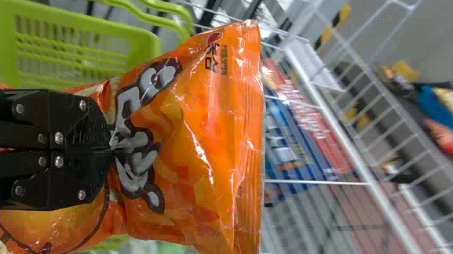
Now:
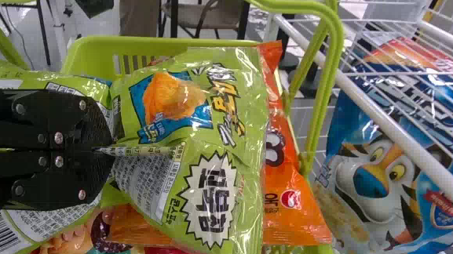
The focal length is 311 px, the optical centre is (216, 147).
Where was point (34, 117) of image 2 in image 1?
on the gripper
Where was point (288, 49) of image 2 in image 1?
[214, 24]
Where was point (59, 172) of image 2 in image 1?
on the gripper
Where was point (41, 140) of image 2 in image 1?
on the gripper
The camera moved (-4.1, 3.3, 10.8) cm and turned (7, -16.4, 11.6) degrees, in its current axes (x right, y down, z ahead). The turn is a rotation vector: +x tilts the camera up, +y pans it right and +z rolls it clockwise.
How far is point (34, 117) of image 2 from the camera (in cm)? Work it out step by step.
Match in image 1: it moves with the camera, so can't triangulate
Depth by eye ≈ 11.9 cm
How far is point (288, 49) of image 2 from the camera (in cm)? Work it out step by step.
Match in image 1: (214, 24)
Lens distortion: small
With the camera's turn undone = (214, 24) rotated by (-7, 16.4, -11.6) degrees = (282, 57)
Parallax in y = 57 - 49 = 8 px, too small to triangulate
Depth by eye ≈ 269.4 cm
